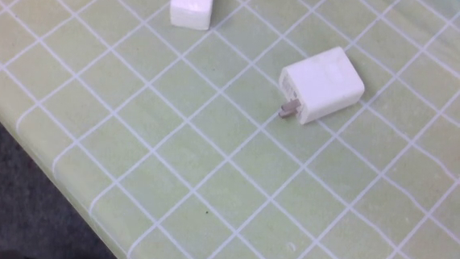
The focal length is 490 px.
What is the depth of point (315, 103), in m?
0.384
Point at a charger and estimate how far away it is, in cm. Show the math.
Position in the image: (323, 85)
Edges: (305, 59), (327, 114)
Span in the image = sqrt((327 - 305)**2 + (114 - 59)**2) = 59 px
True span ~ 4.8 cm
Distance from the camera = focal length * true span / span in the image = 490 * 4.8 / 59 = 39.9 cm
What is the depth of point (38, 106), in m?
0.406
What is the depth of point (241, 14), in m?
0.440
